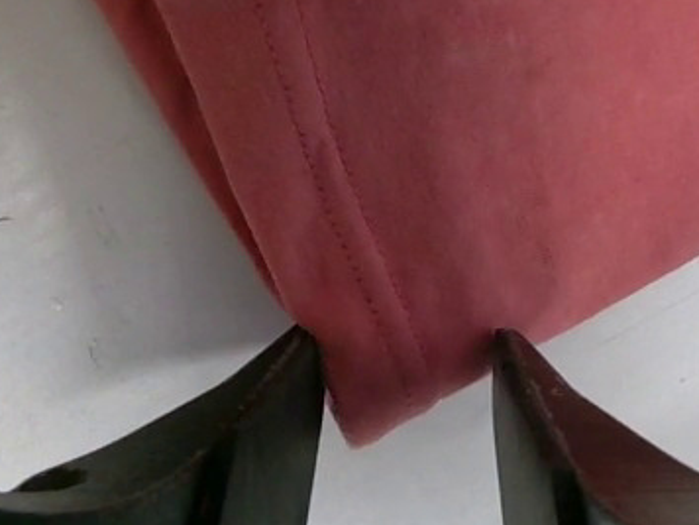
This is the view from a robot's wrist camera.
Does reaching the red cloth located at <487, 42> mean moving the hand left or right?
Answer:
right
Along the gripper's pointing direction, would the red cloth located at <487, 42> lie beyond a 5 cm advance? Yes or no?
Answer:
no
